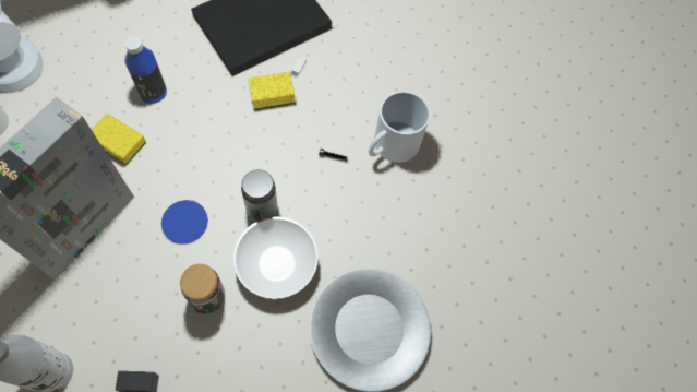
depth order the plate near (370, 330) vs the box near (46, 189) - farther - the plate
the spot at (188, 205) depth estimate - 1.12 meters
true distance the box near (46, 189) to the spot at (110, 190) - 0.16 meters
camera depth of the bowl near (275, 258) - 1.09 meters
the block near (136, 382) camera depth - 0.96 meters
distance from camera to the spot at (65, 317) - 1.03 meters
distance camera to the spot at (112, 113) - 1.19 meters
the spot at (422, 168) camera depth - 1.19 meters
